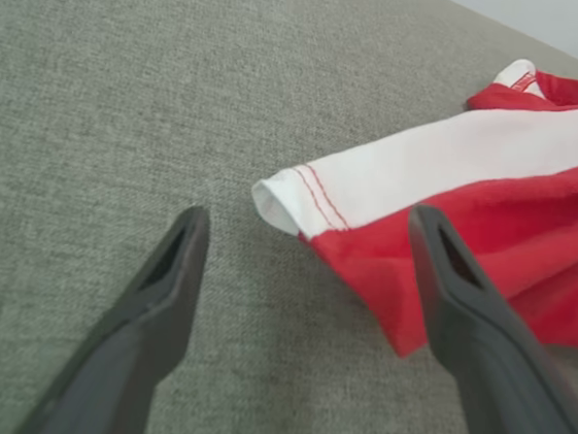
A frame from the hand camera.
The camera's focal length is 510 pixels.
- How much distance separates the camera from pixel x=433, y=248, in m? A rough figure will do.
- Around 0.09 m
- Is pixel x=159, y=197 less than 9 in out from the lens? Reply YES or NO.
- YES
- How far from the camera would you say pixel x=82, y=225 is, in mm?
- Around 120 mm
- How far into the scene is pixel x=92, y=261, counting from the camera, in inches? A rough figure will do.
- Around 5 in
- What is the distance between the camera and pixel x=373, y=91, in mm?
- Around 206 mm
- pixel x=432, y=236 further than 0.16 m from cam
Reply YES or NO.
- NO
